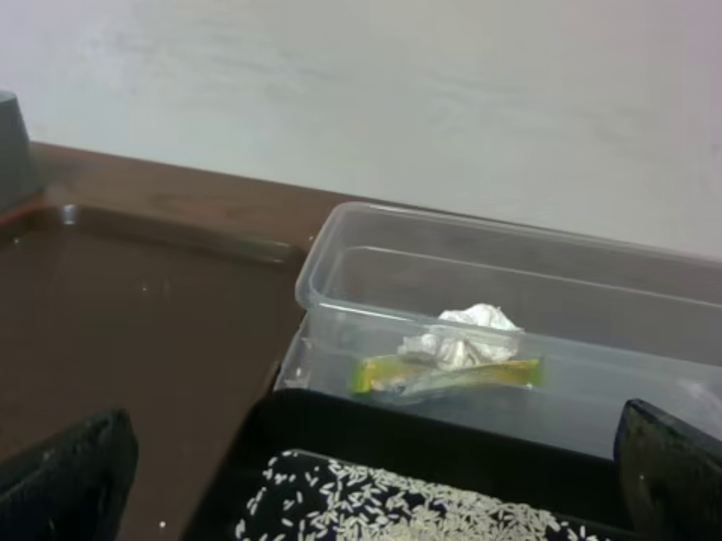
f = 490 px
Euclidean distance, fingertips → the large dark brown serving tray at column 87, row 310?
347 mm
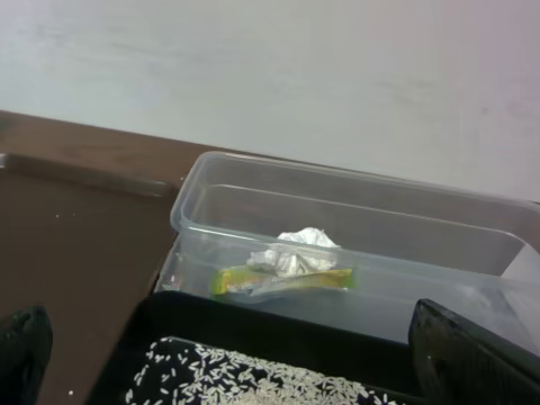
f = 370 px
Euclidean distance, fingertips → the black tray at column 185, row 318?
181 mm
